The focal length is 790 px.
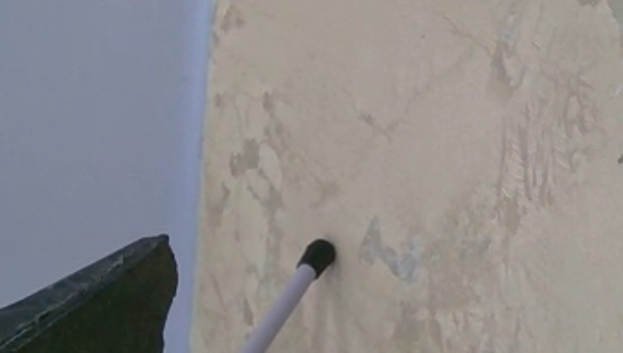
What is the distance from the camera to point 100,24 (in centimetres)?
71.1

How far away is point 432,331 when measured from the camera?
477mm

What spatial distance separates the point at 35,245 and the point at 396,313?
1.116ft

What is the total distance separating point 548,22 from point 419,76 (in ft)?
0.34

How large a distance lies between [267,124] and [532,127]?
0.27 meters

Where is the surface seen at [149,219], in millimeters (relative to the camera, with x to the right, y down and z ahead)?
(-141, 37, 749)

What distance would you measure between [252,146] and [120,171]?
14.4 centimetres

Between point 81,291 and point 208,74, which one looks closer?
point 81,291

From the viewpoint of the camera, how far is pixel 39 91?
2.262 feet

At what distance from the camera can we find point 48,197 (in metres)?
0.70

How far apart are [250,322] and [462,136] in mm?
271

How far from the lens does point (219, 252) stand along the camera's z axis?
2.281 ft

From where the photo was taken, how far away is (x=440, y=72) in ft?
1.56

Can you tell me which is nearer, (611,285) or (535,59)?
(611,285)

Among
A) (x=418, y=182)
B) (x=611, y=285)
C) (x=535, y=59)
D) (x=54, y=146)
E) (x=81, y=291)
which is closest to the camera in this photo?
(x=81, y=291)

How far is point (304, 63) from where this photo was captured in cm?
59.6

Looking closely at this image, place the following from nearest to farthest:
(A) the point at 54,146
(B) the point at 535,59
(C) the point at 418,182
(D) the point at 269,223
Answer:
1. (B) the point at 535,59
2. (C) the point at 418,182
3. (D) the point at 269,223
4. (A) the point at 54,146

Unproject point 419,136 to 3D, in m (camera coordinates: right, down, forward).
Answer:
(0.069, -0.025, 0.489)

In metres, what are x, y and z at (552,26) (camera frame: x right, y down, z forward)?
(0.128, -0.080, 0.404)

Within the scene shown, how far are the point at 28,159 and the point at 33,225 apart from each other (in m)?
0.06

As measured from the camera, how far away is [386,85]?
516 mm

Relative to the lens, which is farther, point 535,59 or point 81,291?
point 535,59

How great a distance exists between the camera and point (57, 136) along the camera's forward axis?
0.70 m
